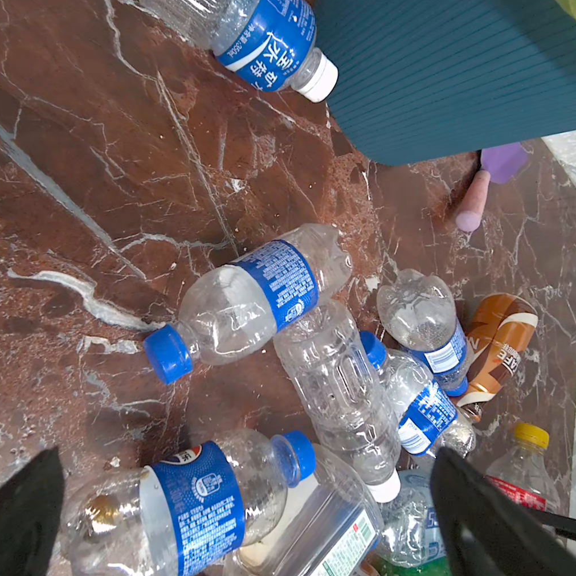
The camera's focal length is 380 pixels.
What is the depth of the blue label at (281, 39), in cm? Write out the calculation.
Actual span ≈ 4.6 cm
Endpoints: (249, 20), (307, 54)
Span in the image = √((307 − 249)² + (54 − 20)²) = 67 px
Distance = focal length × actual span / span in the image = 380 × 4.6 / 67 = 26.1 cm
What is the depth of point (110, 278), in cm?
24.2
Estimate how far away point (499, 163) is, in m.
0.514
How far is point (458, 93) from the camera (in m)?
0.274
